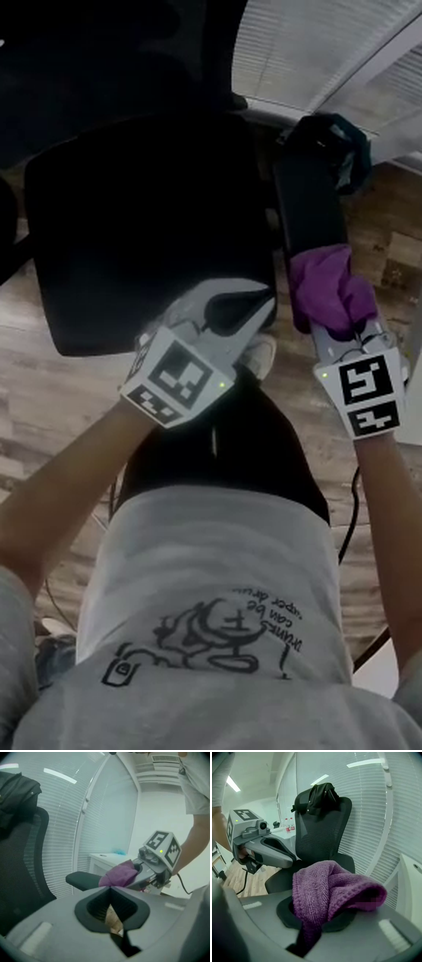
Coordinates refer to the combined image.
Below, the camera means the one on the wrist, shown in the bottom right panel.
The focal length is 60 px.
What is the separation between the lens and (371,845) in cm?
32.7

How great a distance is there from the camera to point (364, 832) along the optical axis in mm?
332

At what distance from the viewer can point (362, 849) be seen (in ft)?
1.28

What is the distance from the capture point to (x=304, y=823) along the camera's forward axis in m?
0.52

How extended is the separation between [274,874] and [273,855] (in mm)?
577

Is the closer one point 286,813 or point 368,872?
point 368,872

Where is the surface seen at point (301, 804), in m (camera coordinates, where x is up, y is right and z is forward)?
(0.433, -0.130, 0.412)

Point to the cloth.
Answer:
[329,891]

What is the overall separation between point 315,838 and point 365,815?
0.40 metres

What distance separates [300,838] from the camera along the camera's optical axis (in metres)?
0.58

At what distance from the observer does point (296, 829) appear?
22.89 inches

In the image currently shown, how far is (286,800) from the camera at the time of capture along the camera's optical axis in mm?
1250

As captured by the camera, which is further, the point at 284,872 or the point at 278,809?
the point at 278,809

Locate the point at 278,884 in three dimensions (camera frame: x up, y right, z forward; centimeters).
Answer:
(-22.1, -31.5, 44.0)

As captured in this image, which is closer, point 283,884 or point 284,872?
point 283,884

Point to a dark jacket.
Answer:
(320, 795)

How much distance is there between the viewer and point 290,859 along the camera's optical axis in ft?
0.35

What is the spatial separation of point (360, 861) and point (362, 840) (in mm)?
168

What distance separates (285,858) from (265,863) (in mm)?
39
